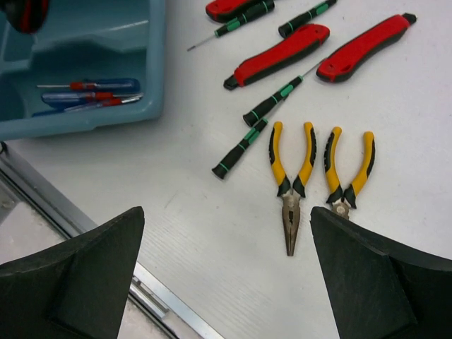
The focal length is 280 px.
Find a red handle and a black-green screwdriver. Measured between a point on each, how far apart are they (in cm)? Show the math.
Red handle: at (340, 66), depth ~ 35.7 cm
Black-green screwdriver: at (251, 13), depth ~ 41.4 cm
Gap across the image ~ 14.9 cm
Depth gap = 41.4 - 35.7 = 5.7 cm
Distance = sqrt(gap across the image**2 + depth gap**2) = sqrt(14.9**2 + 5.7**2) = 16.0 cm
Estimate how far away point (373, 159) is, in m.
0.325
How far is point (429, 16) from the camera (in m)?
0.378
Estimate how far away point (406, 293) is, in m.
0.069
